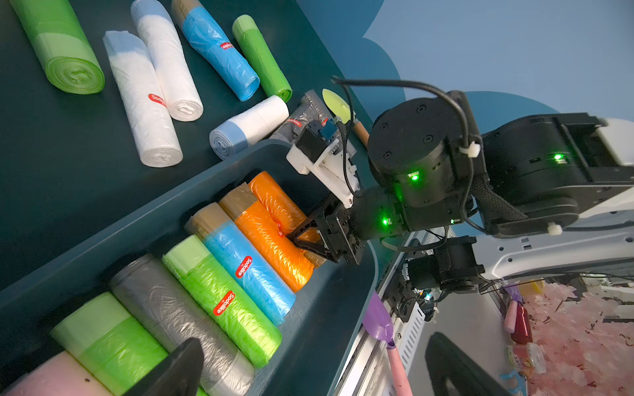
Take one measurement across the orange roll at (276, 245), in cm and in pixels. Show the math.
True size: about 14.2 cm
Edges: (230, 191), (307, 282)
Size in the image = sqrt((307 - 230)^2 + (282 - 191)^2) = 119 px
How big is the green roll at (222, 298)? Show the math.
True size: about 14.3 cm
Edges: (175, 245), (272, 355)
Size in the image = sqrt((272 - 175)^2 + (355 - 245)^2) = 147 px
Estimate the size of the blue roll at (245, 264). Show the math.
True size: about 14.5 cm
Edges: (197, 211), (288, 311)
Size in the image = sqrt((288 - 197)^2 + (311 - 211)^2) = 135 px
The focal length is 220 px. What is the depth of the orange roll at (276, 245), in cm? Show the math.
Distance from the camera = focal length * true size / size in the image = 220 * 14.2 / 119 = 26.3 cm
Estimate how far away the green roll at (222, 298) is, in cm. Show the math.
Distance from the camera = focal length * true size / size in the image = 220 * 14.3 / 147 = 21.4 cm
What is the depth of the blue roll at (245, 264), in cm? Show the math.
Distance from the camera = focal length * true size / size in the image = 220 * 14.5 / 135 = 23.6 cm
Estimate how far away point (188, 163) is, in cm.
29.2
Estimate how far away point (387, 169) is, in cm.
16.8
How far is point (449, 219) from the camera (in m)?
0.185
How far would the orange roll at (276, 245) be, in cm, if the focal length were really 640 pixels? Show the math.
Distance from the camera = focal length * true size / size in the image = 640 * 14.2 / 119 = 76.4 cm
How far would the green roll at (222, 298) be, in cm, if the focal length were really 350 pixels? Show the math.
Distance from the camera = focal length * true size / size in the image = 350 * 14.3 / 147 = 34.0 cm
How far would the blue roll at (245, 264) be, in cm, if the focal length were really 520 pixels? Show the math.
Distance from the camera = focal length * true size / size in the image = 520 * 14.5 / 135 = 55.9 cm
